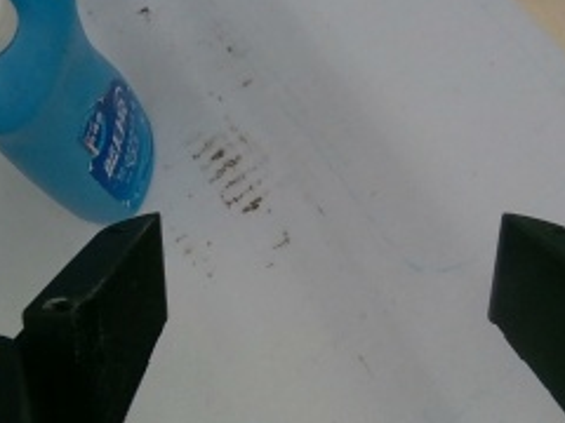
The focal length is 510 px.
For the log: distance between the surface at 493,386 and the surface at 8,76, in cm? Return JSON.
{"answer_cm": 31.9}

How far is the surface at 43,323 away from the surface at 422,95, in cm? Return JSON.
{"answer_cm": 35.5}

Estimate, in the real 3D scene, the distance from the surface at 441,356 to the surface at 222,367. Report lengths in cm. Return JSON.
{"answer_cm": 14.2}

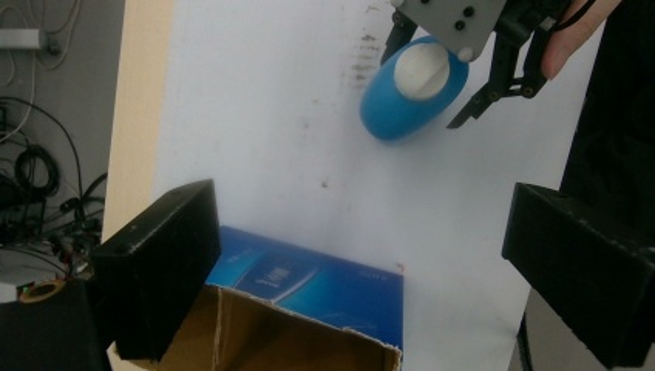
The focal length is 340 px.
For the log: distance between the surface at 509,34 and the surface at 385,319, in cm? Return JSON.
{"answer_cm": 23.0}

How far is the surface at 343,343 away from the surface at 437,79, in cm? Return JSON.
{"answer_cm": 33.5}

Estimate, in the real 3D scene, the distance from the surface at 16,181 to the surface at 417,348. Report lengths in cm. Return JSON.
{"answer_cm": 160.5}

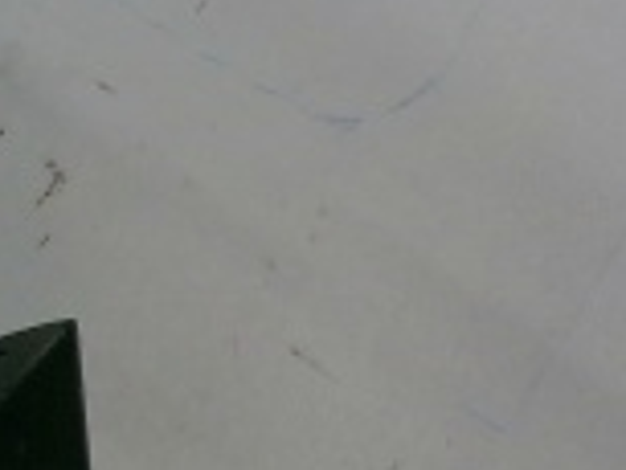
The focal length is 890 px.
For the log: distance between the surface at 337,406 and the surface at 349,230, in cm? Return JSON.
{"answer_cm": 5.2}

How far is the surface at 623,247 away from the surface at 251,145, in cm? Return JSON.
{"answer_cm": 11.5}

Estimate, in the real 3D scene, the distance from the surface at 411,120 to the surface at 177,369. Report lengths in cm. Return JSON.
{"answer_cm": 10.2}

